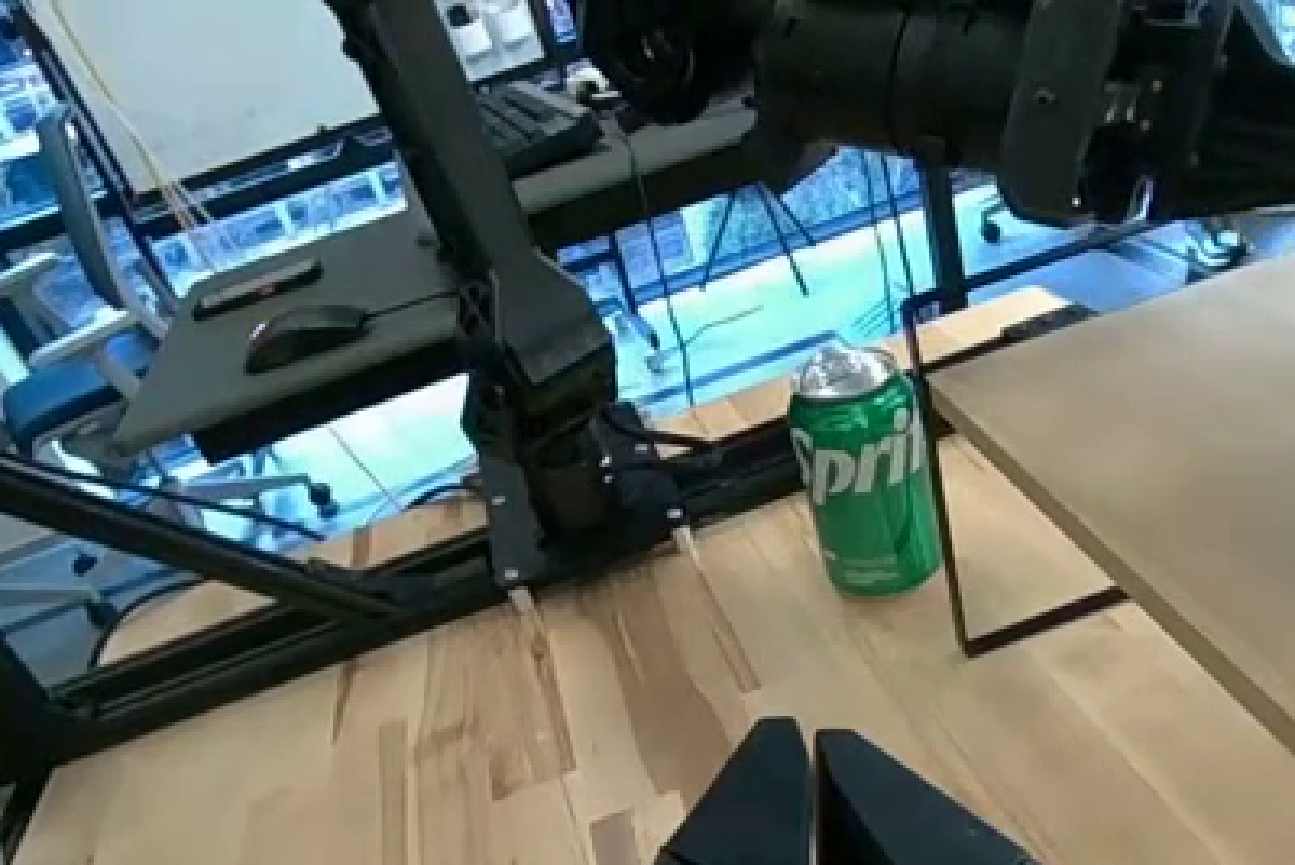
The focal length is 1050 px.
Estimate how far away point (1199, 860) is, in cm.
38.6
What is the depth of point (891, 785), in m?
0.087
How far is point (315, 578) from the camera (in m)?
0.641
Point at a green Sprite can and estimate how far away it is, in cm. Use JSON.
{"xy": [859, 438], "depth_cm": 50.4}
